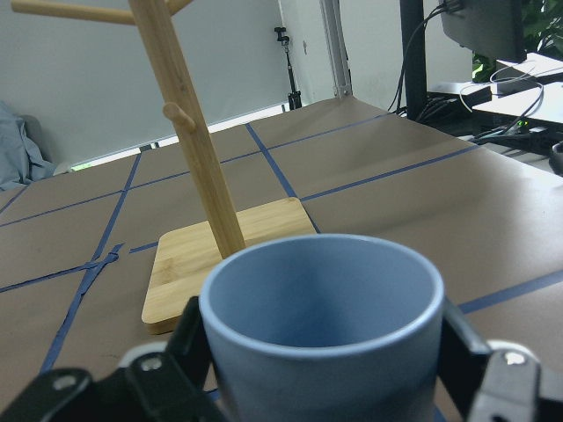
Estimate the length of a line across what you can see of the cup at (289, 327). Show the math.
Actual size ≈ 6.5 cm
Endpoints: (205, 327), (440, 327)
Apparent size = 440 - 205 = 235 px
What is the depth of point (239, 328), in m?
0.149
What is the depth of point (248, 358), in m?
0.106
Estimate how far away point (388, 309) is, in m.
0.152
